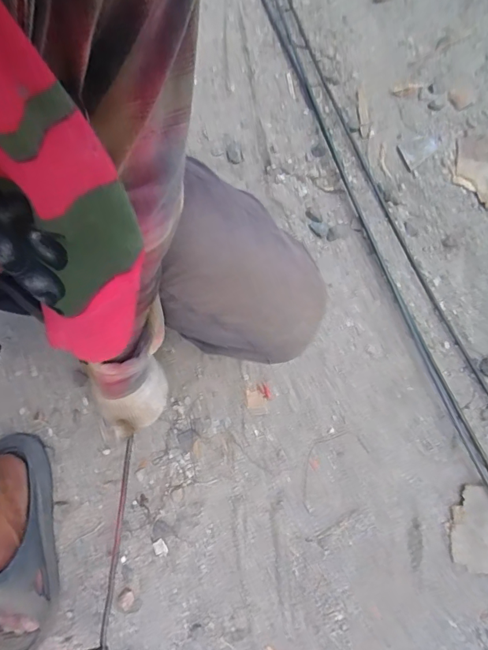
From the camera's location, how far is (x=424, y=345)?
24.13 inches

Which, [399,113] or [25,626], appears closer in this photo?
[25,626]

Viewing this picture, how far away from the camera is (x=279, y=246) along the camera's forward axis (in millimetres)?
424

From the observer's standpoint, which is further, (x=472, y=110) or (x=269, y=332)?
(x=472, y=110)

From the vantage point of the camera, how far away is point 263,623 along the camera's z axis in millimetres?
526

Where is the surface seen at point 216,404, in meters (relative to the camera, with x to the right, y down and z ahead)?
(-0.039, 0.112, 0.613)

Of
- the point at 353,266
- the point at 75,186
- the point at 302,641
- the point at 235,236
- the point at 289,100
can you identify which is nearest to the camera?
the point at 75,186

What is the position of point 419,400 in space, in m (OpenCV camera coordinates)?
(0.247, 0.106, 0.601)

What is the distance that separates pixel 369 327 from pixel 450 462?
21.3 cm

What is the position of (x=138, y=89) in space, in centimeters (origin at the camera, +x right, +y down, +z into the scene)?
(-6.0, -13.5, 25.3)

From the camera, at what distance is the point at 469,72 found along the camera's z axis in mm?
735

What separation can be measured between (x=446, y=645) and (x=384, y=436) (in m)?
0.247

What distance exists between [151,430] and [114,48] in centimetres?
48.3

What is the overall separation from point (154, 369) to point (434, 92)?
2.111 ft

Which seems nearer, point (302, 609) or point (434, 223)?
point (302, 609)

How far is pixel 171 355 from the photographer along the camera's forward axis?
2.064 feet

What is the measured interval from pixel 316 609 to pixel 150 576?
212mm

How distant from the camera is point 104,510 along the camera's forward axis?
591mm

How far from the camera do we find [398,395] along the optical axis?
0.608 m

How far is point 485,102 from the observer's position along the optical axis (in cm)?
71.9

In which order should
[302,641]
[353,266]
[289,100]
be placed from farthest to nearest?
[289,100], [353,266], [302,641]

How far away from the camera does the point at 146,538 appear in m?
0.570

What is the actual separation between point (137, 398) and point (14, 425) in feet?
0.791
